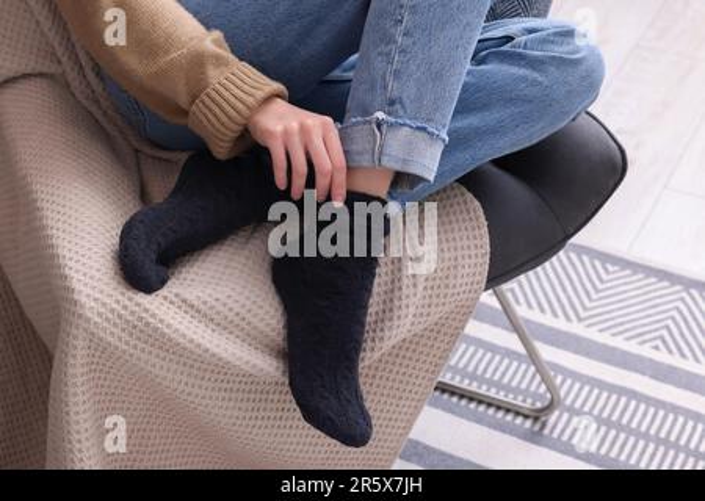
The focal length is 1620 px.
As the crow flies, the ribbed sweater cuff at 231,108 to the dark navy knitted sock at 329,331 is 0.25 meters.
The ribbed sweater cuff is roughly 0.09 meters across.
From the viewpoint of this photo, the black leather chair is 1.84 meters away.
A string stretched from the metal chair leg at 535,362 to the black leather chair at 541,219 would measure 0.32 meters.
Measured from the camera, the ribbed sweater cuff is 1.66 meters away.
From the image, the width of the dark navy knitted sock at 329,331 is estimated at 0.08 meters.
When the metal chair leg at 535,362 and the dark navy knitted sock at 329,331 are compared by distance to the camera, the closer is the dark navy knitted sock.
